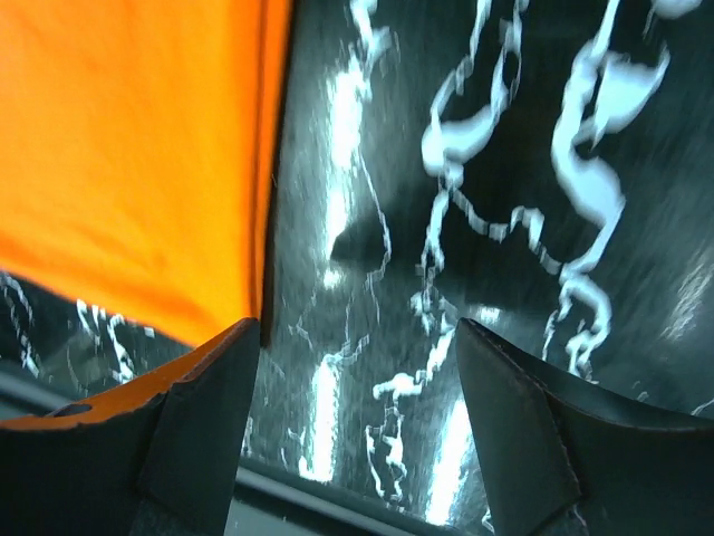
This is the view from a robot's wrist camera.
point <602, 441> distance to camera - 6.1 cm
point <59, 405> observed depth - 29.4 cm
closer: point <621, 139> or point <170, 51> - point <621, 139>
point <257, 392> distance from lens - 21.9 cm
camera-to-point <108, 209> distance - 18.7 cm
